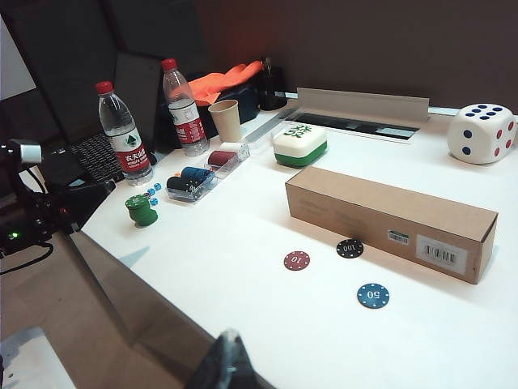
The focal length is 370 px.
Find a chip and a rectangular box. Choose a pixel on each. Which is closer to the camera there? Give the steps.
Chip: at (350, 247), depth ≈ 53.9 cm
Rectangular box: at (390, 220), depth ≈ 48.7 cm
Compare the depths: 48.7 < 53.9
Closer: rectangular box
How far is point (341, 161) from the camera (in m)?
0.752
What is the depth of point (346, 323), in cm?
43.6
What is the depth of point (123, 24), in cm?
291.9
